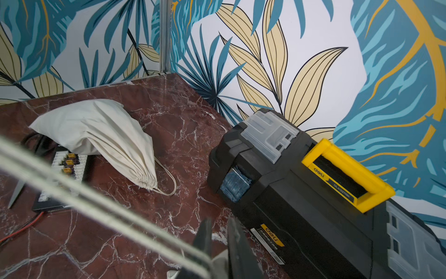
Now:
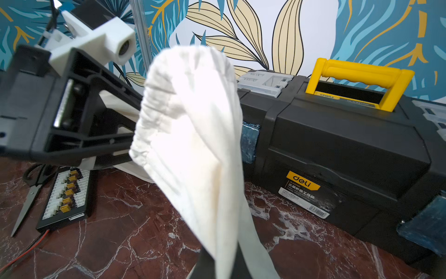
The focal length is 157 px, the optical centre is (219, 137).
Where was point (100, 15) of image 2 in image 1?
moved
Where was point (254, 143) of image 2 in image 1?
[242, 193]
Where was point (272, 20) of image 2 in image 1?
[300, 63]
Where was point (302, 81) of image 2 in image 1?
[304, 143]
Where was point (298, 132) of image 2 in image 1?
[281, 205]
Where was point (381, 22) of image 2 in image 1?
[395, 117]
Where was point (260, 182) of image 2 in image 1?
[238, 214]
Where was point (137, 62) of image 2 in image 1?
[153, 34]
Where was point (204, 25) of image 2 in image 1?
[232, 32]
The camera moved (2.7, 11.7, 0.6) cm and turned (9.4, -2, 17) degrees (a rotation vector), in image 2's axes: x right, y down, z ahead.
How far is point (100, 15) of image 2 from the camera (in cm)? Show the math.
Match in image 1: it moved, so can't triangulate
Estimated depth ~ 14.8 cm
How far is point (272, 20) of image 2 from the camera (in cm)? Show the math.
Match in image 1: (300, 63)
Lens distortion: small, but non-square pixels can throw off triangulation
Estimated depth ~ 39.5 cm
